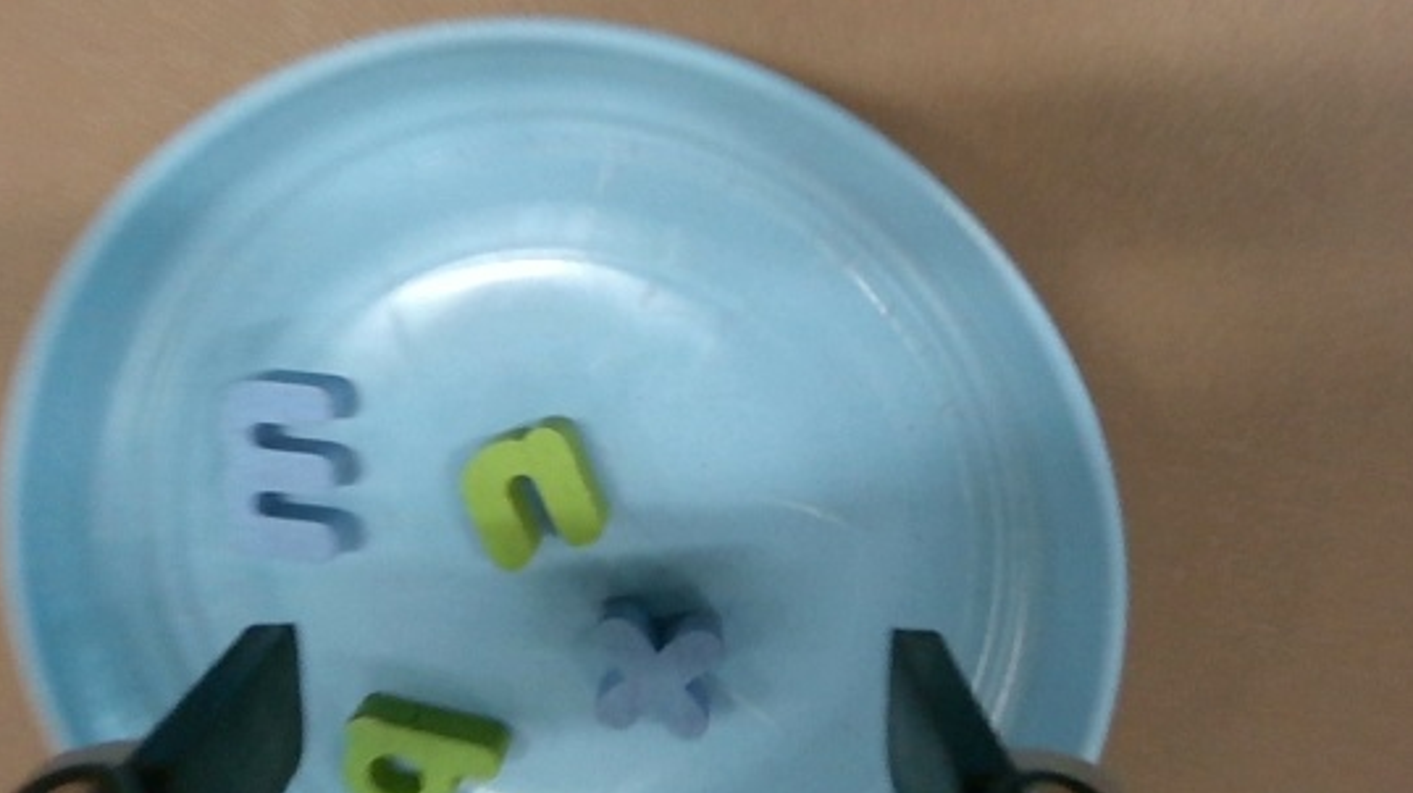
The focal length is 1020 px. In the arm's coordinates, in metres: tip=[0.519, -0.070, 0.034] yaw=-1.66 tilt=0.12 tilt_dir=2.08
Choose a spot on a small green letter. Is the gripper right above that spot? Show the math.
Small green letter: at (537, 494)
Where the gripper would land: (618, 607)
Error right in the image ≈ -0.016 m
Error up in the image ≈ 0.021 m
Image right, in the arm's axes = (cos(yaw), sin(yaw)) = (cos(-1.66), sin(-1.66)) = (-0.089, -0.996)
Image up, in the arm's axes = (-sin(yaw), cos(yaw)) = (0.996, -0.089)
Move = error right × image right + error up × image up = -0.016 × (-0.089, -0.996) + 0.021 × (0.996, -0.089) = (0.022, 0.014) m
New position = tip + move = (0.519, -0.070) + (0.022, 0.014) = (0.541, -0.056) m
Distance to move = √(0.022² + 0.014²) = 0.026 m
Lined up (within 0.02 m)? 0.026 ≥ 0.02, so no
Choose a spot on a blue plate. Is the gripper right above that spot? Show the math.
Blue plate: at (910, 345)
Where the gripper would land: (618, 607)
Error right in the image ≈ 0.053 m
Error up in the image ≈ 0.051 m
Image right, in the arm's axes = (cos(yaw), sin(yaw)) = (cos(-1.66), sin(-1.66)) = (-0.089, -0.996)
Image up, in the arm's axes = (-sin(yaw), cos(yaw)) = (0.996, -0.089)
Move = error right × image right + error up × image up = 0.053 × (-0.089, -0.996) + 0.051 × (0.996, -0.089) = (0.046, -0.057) m
New position = tip + move = (0.519, -0.070) + (0.046, -0.057) = (0.565, -0.127) m
Distance to move = √(0.046² + (-0.057)²) = 0.073 m
Lined up (within 0.02 m)? 0.073 ≥ 0.02, so no
